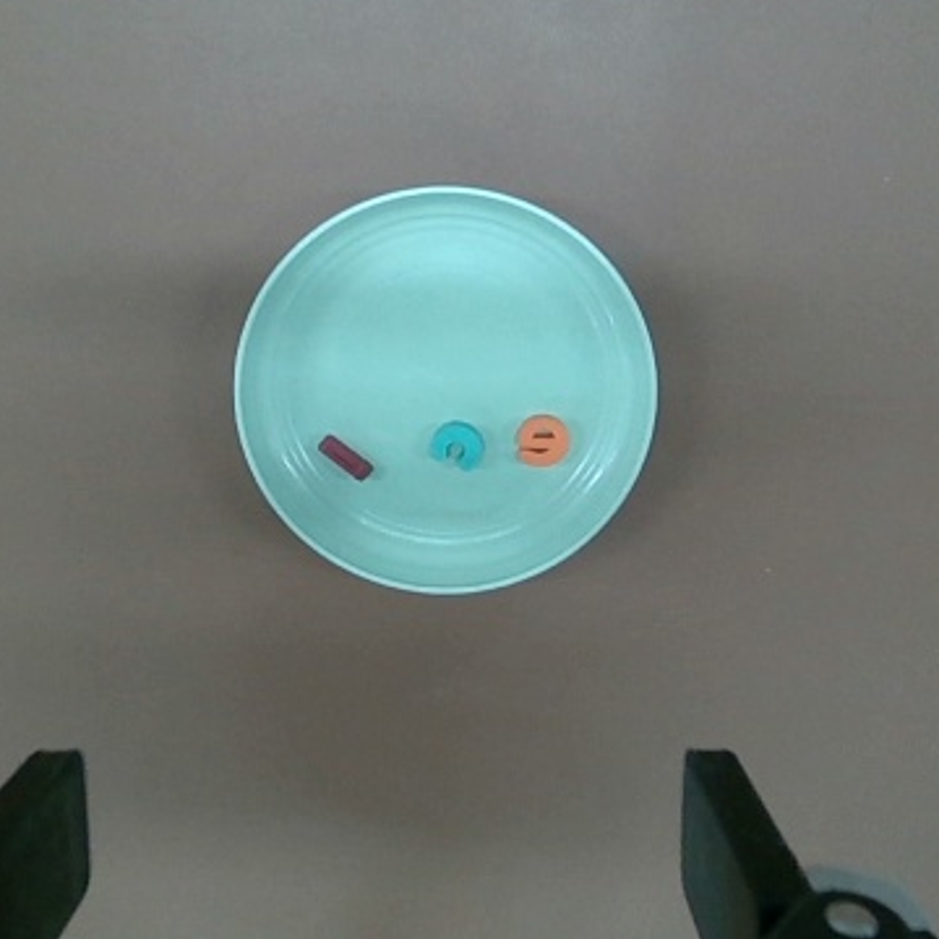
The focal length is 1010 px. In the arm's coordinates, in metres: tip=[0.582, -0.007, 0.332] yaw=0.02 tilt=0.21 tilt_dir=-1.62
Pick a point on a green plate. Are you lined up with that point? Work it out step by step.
Green plate: at (434, 306)
Where the gripper would land: (438, 316)
Gap right in the picture ≈ -0.002 m
Gap up in the picture ≈ 0.005 m
Picture right, in the arm's axes = (cos(yaw), sin(yaw)) = (cos(0.02), sin(0.02)) = (1.000, 0.020)
Picture up, in the arm's axes = (-sin(yaw), cos(yaw)) = (-0.020, 1.000)
Move = gap right × picture right + gap up × picture up = -0.002 × (1.000, 0.020) + 0.005 × (-0.020, 1.000) = (-0.002, 0.005) m
Goal = tip + move = (0.582, -0.007) + (-0.002, 0.005) = (0.580, -0.002) m
Length of the move = √((-0.002)² + 0.005²) = 0.005 m
Lined up (within 0.02 m)? 0.005 < 0.02, so yes
